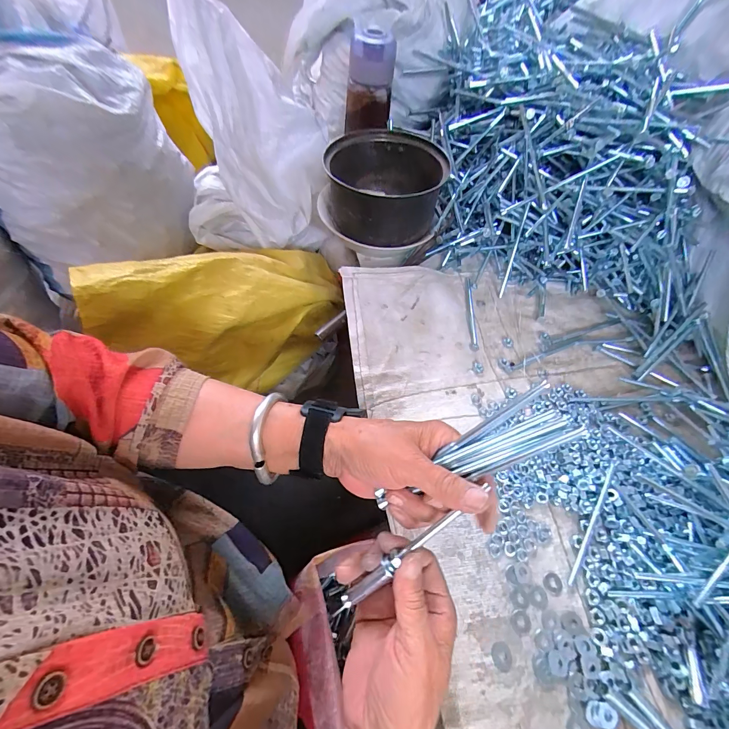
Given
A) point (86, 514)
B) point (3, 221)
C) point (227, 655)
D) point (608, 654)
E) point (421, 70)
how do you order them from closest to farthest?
point (86, 514) < point (227, 655) < point (608, 654) < point (3, 221) < point (421, 70)

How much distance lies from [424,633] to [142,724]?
16.1cm

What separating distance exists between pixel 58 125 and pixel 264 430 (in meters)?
0.396

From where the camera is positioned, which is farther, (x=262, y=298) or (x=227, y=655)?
(x=262, y=298)

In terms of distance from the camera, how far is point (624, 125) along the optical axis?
0.418 meters

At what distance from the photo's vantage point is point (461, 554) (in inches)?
13.85

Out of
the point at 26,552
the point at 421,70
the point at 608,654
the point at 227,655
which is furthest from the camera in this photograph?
the point at 421,70

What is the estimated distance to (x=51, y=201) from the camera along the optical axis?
40.7cm

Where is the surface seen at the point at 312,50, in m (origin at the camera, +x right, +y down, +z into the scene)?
(-0.086, -0.521, 0.575)

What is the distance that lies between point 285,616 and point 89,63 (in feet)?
2.088

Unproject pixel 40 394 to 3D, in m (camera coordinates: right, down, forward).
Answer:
(-0.211, 0.020, 0.226)

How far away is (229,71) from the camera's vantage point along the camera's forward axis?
1.387 feet

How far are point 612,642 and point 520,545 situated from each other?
0.101 metres

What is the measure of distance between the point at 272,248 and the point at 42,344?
37.6cm

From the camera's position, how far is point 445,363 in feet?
1.478

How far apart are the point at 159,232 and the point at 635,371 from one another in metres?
0.689

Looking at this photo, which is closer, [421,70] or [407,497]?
[407,497]

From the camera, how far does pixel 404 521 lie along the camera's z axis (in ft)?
0.888

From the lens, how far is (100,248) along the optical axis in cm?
45.7

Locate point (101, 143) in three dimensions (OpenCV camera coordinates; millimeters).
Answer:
(-301, -252, 397)

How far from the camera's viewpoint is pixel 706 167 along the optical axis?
16.30 inches

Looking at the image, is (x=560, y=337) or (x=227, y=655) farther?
(x=560, y=337)

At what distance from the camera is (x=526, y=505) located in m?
0.373
